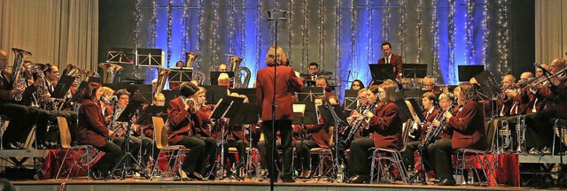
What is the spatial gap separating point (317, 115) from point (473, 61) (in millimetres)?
7152

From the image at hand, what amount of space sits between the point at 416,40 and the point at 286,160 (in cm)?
750

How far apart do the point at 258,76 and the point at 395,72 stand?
178 inches

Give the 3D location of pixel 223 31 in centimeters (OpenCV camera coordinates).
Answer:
(-132, -142, 1672)

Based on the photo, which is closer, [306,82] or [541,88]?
[541,88]

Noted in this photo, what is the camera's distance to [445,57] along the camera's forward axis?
16.2 metres

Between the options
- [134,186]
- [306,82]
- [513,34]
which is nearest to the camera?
[134,186]

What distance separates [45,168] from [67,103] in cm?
127

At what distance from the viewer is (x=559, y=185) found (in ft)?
31.1

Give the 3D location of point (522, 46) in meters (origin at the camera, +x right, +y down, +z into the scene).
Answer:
(5.02, -1.03, 15.94)

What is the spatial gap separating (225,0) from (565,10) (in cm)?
715

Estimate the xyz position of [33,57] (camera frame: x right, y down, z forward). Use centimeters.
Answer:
(-445, -69, 1347)

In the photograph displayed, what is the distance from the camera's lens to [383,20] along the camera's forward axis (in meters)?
16.5

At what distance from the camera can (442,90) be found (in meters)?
12.1

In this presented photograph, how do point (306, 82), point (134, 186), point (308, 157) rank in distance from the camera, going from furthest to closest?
point (306, 82) → point (308, 157) → point (134, 186)

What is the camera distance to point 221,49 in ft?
54.7

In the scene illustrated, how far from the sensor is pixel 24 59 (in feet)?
33.1

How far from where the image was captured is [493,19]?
53.1ft

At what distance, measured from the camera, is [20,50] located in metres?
9.90

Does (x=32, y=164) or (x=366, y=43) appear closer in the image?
(x=32, y=164)

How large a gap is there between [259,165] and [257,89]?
1.78 metres

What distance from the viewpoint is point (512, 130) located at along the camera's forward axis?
1045 cm

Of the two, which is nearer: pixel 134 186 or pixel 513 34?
pixel 134 186
